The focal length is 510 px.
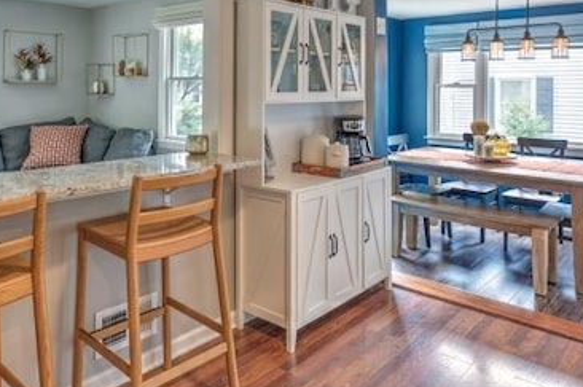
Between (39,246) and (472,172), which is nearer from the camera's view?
(39,246)

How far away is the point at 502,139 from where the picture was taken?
4.30 m

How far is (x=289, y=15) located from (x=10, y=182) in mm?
1617

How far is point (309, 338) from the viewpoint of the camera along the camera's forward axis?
9.38ft

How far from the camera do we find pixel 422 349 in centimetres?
275

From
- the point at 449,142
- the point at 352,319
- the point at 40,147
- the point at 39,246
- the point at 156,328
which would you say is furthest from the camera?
the point at 449,142

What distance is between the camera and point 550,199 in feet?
14.7

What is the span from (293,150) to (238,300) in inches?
37.7

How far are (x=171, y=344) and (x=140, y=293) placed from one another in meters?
0.27

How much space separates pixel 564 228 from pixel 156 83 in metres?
4.25

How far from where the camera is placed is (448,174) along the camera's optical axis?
415cm

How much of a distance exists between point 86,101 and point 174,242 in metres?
4.81

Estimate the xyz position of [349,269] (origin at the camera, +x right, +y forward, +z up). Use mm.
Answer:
(345, 3103, -445)

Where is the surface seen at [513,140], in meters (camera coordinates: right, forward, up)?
(2.43, 5.58, 0.58)

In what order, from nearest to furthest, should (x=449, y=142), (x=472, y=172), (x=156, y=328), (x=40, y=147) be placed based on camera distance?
(x=156, y=328) → (x=472, y=172) → (x=40, y=147) → (x=449, y=142)

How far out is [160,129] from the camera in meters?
5.34

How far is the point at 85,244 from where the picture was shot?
6.95 ft

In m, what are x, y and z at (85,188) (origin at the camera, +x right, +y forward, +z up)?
(-0.73, 1.82, 0.02)

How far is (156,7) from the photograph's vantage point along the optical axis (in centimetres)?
517

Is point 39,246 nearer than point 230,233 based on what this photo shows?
Yes

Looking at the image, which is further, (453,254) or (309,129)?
(453,254)

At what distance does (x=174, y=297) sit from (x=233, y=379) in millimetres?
634

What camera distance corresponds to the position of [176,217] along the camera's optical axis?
1.96 m
